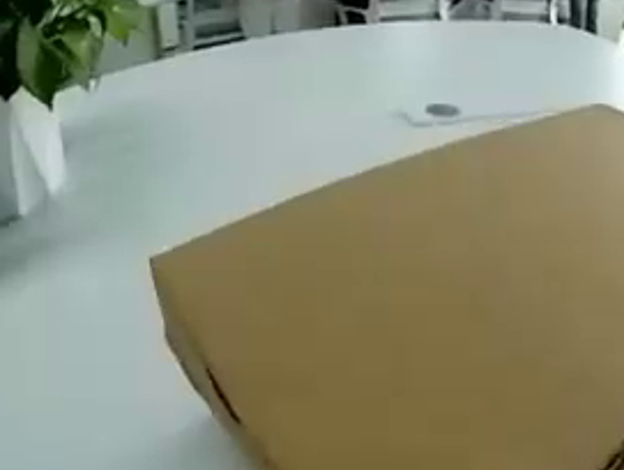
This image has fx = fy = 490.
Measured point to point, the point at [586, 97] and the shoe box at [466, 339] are 58.8 cm apart.
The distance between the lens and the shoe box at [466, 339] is 12.7 cm.
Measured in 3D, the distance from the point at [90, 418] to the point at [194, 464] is 7.5 cm.
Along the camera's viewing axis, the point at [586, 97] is 56.9 cm out.
